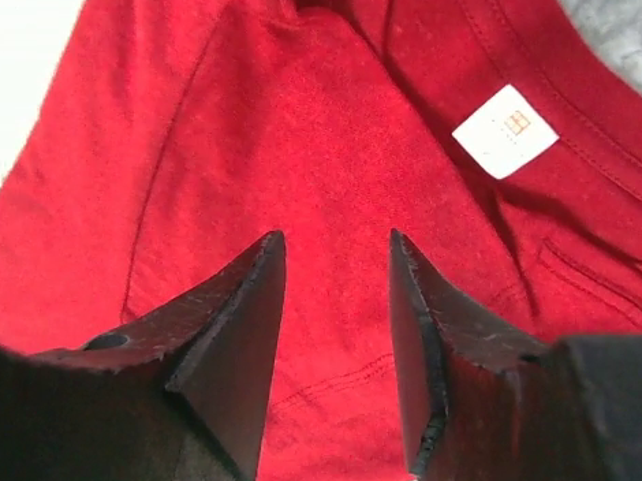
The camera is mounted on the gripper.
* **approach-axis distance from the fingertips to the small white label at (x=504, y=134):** 5.2 centimetres
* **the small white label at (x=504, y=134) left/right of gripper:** Right
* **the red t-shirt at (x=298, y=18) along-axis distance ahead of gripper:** 7.9 centimetres
